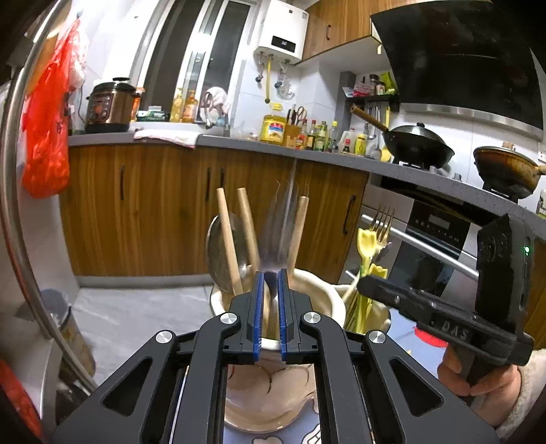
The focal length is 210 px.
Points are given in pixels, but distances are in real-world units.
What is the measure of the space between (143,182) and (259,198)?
575 mm

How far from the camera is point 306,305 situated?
0.091 m

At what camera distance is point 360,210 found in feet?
2.296

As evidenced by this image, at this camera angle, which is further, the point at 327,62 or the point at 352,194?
the point at 327,62

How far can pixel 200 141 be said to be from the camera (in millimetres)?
800

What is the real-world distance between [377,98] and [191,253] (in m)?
1.431

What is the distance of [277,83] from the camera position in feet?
4.418

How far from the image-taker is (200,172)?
87.9 cm

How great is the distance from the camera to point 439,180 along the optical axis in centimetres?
40.7

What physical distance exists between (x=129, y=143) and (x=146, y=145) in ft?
0.270

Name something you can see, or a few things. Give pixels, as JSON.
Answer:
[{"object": "blurred fork", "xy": [282, 232]}]

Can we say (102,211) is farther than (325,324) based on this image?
Yes

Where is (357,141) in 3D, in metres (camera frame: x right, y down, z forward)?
(0.563, -0.564, 1.248)

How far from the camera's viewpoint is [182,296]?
3.243ft

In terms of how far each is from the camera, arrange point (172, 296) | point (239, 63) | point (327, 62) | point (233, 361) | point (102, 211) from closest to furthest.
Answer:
point (233, 361), point (102, 211), point (172, 296), point (327, 62), point (239, 63)

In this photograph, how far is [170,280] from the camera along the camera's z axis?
999 millimetres

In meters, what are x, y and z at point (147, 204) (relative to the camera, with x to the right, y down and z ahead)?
(-0.563, -0.096, 0.815)

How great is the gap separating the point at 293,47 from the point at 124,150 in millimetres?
1355
